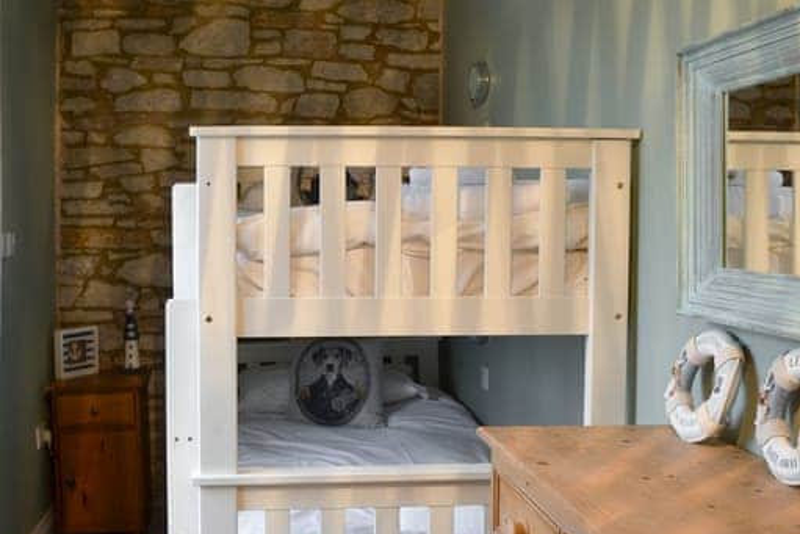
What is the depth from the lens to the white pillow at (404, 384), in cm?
464.5
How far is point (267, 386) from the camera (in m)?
4.590
